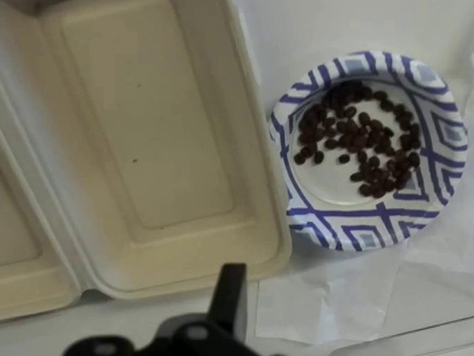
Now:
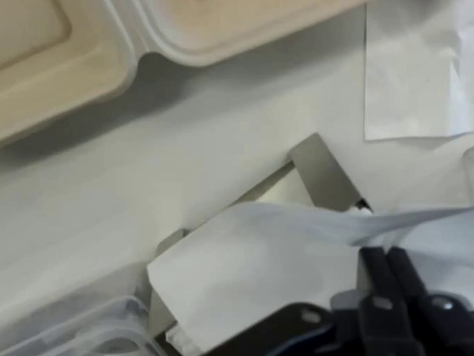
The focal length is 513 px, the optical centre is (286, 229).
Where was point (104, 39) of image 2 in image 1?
[63, 269]
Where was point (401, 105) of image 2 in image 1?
[284, 318]
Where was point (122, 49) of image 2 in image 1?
[72, 282]
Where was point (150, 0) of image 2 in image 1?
[97, 256]
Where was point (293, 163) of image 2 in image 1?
hidden
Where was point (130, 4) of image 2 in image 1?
[81, 260]
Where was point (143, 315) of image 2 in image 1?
out of view
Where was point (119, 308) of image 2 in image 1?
out of view
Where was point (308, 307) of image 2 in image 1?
on the gripper
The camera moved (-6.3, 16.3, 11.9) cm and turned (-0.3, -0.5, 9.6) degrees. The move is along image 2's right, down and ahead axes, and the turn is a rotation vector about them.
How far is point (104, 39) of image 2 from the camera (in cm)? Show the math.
In image 1: (63, 269)
Lens distortion: small
Corrected for the turn = (63, 269) rotated by (0.3, 0.5, -9.6) degrees = (78, 302)
Disparity in y = 302 - 39 = 263 px
Pixels from centre = 302 - 229 = 73 px
Depth = (focal length * move down - pixels from centre * move ahead) / disparity = (513 * 16.3 - 73 * 11.9) / 263 = (8361.9 - 868.7) / 263 = 7493.2 / 263 = 28.5 cm
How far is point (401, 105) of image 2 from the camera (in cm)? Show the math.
In image 1: (284, 318)
Lens distortion: small
Corrected for the turn = (284, 318) rotated by (0.3, 0.5, -9.6) degrees = (303, 314)
Disparity in y = 314 - 105 = 209 px
Pixels from centre = 314 - 229 = 85 px
Depth = (focal length * move down - pixels from centre * move ahead) / disparity = (513 * 16.3 - 85 * 11.9) / 209 = (8361.9 - 1011.5) / 209 = 7350.4 / 209 = 35.2 cm
